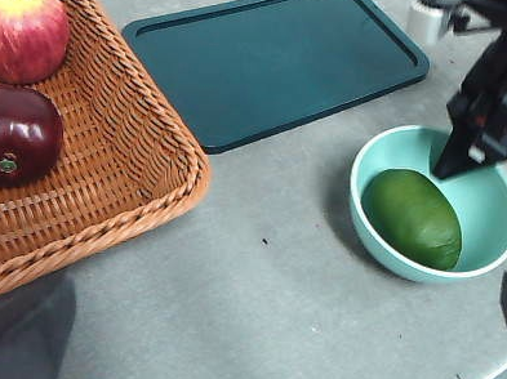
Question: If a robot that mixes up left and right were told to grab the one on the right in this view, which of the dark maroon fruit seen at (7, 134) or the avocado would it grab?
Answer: the dark maroon fruit

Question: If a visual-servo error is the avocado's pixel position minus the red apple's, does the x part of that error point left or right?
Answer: right

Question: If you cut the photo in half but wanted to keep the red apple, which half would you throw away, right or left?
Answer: right

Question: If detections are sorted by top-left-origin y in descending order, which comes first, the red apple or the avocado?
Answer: the avocado

